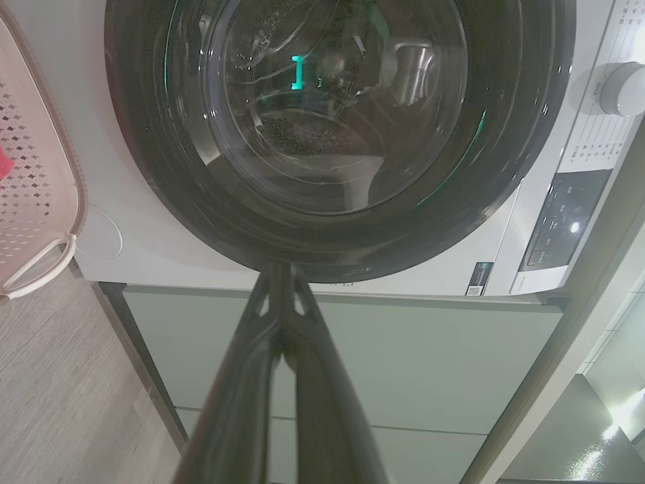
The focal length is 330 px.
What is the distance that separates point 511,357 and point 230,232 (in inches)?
22.95

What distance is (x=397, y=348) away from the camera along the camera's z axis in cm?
66.1

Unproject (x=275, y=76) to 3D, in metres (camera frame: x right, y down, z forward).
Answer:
(-0.061, -0.217, 0.435)

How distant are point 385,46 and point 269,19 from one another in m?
0.144

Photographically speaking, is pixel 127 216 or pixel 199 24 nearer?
pixel 199 24

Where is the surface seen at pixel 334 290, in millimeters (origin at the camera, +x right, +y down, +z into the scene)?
(20, 82, 568)

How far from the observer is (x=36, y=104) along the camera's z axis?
374mm

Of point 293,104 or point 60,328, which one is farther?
point 60,328

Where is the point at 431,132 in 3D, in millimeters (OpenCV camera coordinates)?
(132, -134, 420)

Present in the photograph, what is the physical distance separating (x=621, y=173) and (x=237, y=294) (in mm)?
617

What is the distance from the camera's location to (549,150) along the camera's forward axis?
1.439 feet

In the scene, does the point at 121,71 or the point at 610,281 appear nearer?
the point at 121,71

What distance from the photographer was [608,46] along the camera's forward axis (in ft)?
1.254

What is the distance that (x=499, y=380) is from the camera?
0.692m

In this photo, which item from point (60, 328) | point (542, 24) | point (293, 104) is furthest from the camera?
point (60, 328)

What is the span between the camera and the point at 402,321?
621 millimetres

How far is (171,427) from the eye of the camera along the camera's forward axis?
1016mm

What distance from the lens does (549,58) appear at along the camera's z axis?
34.5cm

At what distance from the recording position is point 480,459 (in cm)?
87.2

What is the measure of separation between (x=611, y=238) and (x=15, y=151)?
2.823ft

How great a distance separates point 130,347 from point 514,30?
37.64 inches

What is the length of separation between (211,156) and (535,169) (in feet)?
1.405

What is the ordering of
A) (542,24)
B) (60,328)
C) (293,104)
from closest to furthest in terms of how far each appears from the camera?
(542,24) → (293,104) → (60,328)
